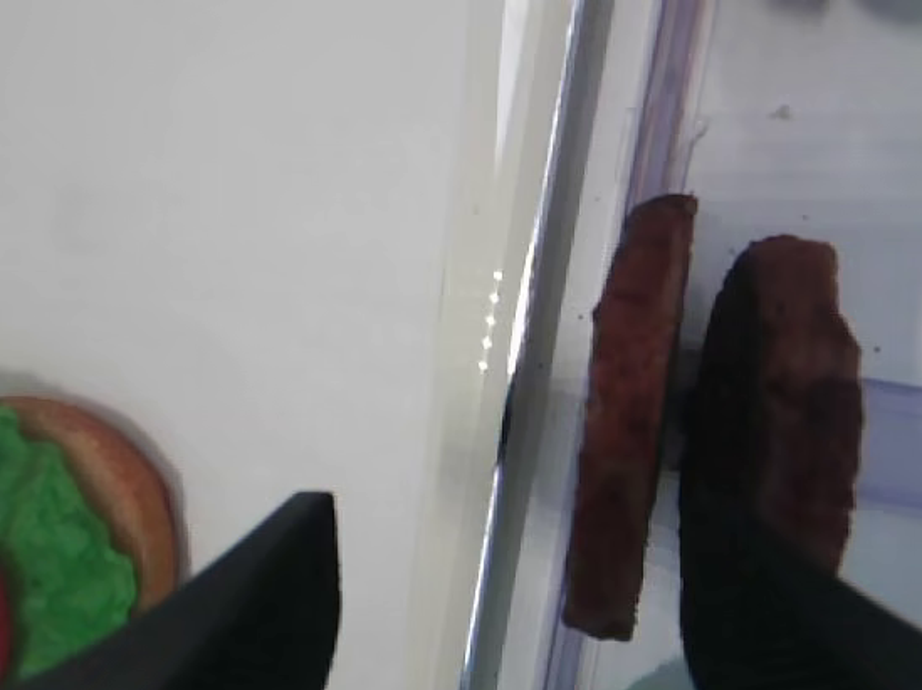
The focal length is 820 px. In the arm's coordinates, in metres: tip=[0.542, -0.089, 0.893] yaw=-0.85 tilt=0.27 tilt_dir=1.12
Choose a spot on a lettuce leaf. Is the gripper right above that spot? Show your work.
Lettuce leaf: pixel (73, 586)
Going straight down, the gripper lands at: (548, 415)
Offset right in the image ≈ -0.126 m
Offset up in the image ≈ -0.045 m
Image right, in the arm's axes = (cos(yaw), sin(yaw)) = (cos(-0.85), sin(-0.85)) = (0.660, -0.751)
Image up, in the arm's axes = (-sin(yaw), cos(yaw)) = (0.751, 0.660)
Move = offset right · image right + offset up · image up = -0.126 · (0.660, -0.751) + (-0.045) · (0.751, 0.660) = (-0.117, 0.065) m
New position = tip + move = (0.542, -0.089) + (-0.117, 0.065) = (0.425, -0.024) m
Length of the move = √((-0.117)² + 0.065²) = 0.134 m
Lined up (within 0.02 m)? 0.134 ≥ 0.02, so no
